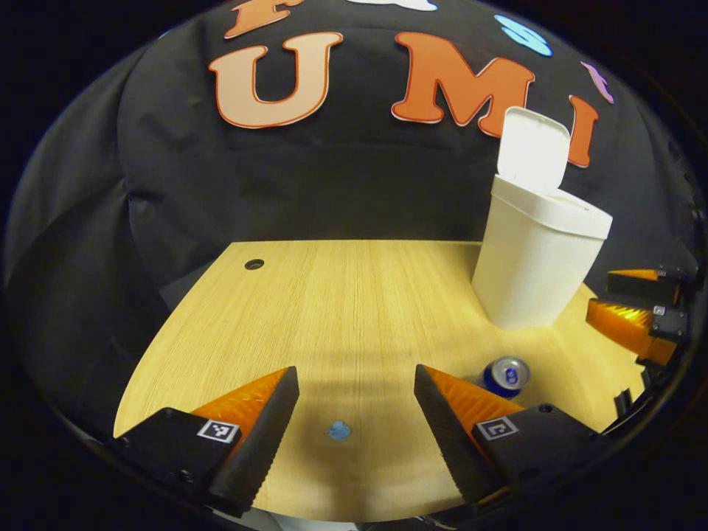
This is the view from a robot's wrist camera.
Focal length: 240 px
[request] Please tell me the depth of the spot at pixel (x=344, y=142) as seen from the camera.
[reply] 43.2 cm
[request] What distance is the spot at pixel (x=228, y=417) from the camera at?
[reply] 7.4 cm
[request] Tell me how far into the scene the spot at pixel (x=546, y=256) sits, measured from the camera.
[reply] 26.3 cm
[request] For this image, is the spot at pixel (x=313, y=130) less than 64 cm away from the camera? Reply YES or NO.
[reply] YES
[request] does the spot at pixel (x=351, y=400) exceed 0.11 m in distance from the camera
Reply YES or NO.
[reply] YES
